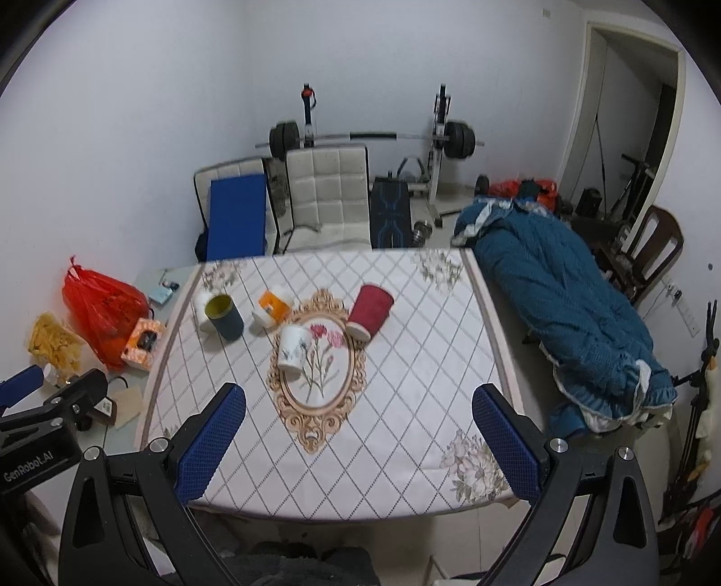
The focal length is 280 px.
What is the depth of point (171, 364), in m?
0.59
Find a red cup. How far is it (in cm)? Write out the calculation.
Pixel: (370, 311)
Endpoints: (357, 340), (381, 287)
Size in the image = √((381 - 357)² + (340 - 287)²) = 58 px
Physical size ≈ 12.9 cm
Distance from the camera = focal length · physical size / size in the image = 280 · 12.9 / 58 = 62.3 cm
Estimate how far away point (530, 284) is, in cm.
122.1
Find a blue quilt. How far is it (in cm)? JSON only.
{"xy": [568, 311], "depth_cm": 103.3}
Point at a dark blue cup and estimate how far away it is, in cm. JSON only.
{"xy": [224, 317], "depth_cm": 56.5}
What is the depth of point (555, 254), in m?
1.29
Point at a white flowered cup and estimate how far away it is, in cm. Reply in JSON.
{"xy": [292, 346], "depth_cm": 55.9}
